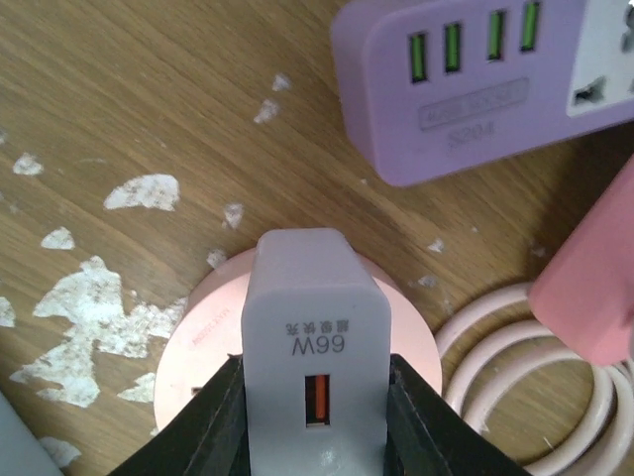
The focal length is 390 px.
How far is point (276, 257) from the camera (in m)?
0.090
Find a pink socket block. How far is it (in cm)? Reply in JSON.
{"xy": [581, 297], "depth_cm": 12.8}
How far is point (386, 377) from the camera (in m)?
0.075
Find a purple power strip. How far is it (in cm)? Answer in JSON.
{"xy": [448, 123], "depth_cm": 11.2}
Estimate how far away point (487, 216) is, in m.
0.156
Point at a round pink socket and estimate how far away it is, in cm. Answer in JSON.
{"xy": [205, 336], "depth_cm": 12.5}
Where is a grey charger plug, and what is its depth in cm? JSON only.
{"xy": [315, 314], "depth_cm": 7.0}
